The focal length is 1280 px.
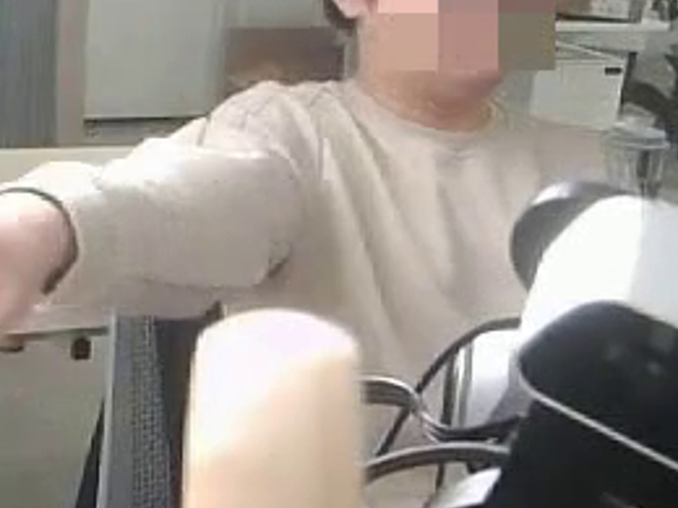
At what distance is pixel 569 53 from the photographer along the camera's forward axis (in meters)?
3.849

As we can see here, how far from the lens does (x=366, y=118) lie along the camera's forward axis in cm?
100.8

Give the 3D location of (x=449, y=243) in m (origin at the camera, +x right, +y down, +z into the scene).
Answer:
(0.084, -0.008, 0.985)

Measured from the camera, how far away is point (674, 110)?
4.730 metres

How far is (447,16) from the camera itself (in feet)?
3.169

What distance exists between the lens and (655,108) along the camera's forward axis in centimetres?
470.6

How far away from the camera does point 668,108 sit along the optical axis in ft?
15.449

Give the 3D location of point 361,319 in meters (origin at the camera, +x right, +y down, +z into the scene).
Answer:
(0.017, 0.049, 0.967)

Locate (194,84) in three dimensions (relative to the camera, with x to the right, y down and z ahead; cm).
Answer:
(-49.9, -58.4, 441.1)

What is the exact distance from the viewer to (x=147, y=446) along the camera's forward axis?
119.0cm

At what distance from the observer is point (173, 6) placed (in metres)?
4.281

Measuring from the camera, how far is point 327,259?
0.972 metres

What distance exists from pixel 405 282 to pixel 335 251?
0.058m
